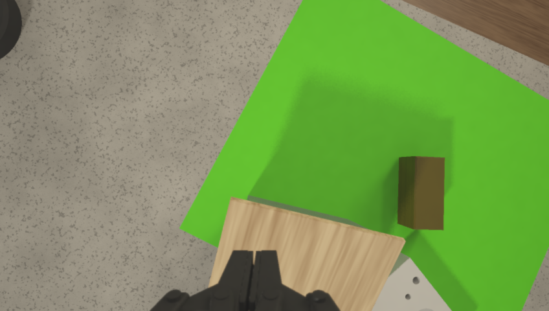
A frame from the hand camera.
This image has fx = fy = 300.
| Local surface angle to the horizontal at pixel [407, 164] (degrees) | 90 |
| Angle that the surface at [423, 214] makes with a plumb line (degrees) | 90 |
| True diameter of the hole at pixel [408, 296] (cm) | 0.6 |
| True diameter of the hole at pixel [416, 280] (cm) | 0.8 |
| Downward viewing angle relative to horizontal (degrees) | 84 |
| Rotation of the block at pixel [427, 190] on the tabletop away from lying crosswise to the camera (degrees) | 88 |
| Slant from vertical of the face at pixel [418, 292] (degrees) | 90 |
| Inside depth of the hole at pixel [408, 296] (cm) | 0.7 |
